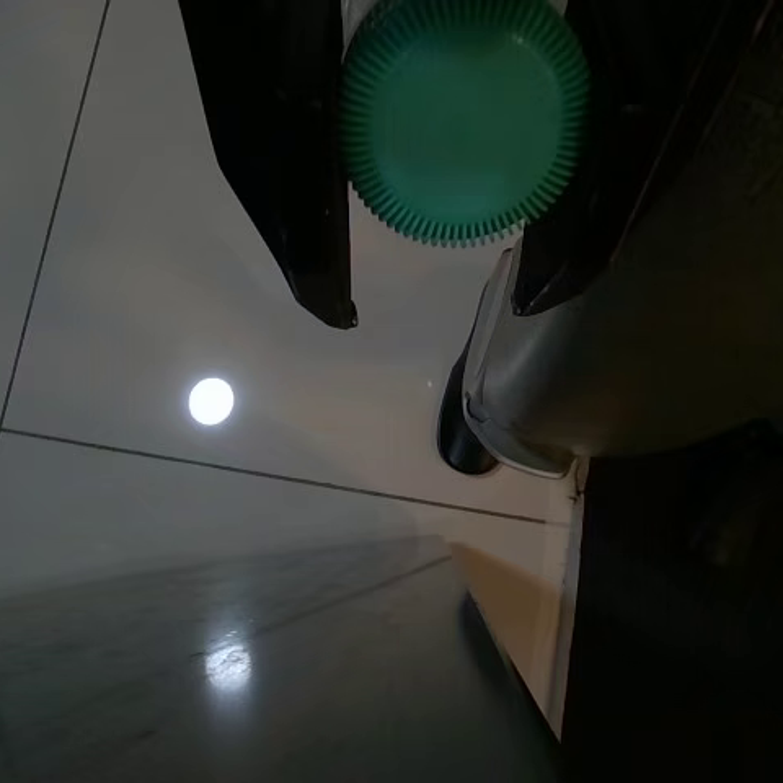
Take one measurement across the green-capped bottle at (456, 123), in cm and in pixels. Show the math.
Real span ≈ 2.8 cm
Edges: (340, 123), (589, 123)
Span in the image = 589 - 340 = 249 px
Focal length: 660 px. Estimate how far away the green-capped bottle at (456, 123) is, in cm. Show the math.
Depth = focal length × real span / span in the image = 660 × 2.8 / 249 = 7.4 cm
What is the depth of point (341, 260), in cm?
8.8
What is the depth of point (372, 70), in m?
0.071
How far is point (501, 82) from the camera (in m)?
0.071
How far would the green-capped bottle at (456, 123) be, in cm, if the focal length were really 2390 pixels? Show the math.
Depth = focal length × real span / span in the image = 2390 × 2.8 / 249 = 26.9 cm
